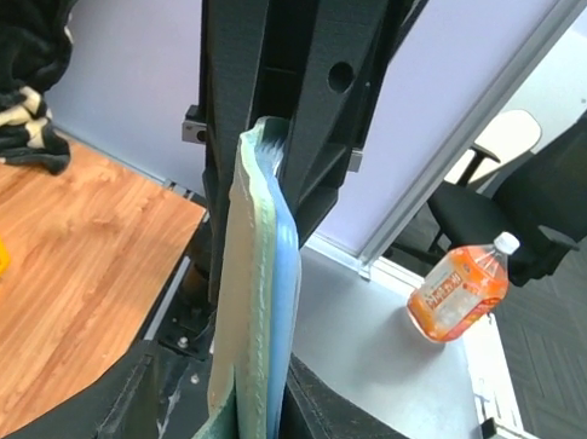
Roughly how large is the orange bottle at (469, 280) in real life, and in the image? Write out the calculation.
True size ~ 20.2 cm
Edge pixels: (420, 330), (513, 237)
Size in the image = sqrt((513 - 420)**2 + (330 - 237)**2) = 132 px
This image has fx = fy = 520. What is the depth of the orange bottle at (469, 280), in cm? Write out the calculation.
Distance from the camera = focal length * true size / size in the image = 520 * 20.2 / 132 = 79.6 cm
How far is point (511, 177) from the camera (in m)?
2.52
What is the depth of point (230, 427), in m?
0.11
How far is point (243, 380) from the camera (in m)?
0.11
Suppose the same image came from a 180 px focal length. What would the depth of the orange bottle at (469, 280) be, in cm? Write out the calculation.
Distance from the camera = focal length * true size / size in the image = 180 * 20.2 / 132 = 27.5 cm
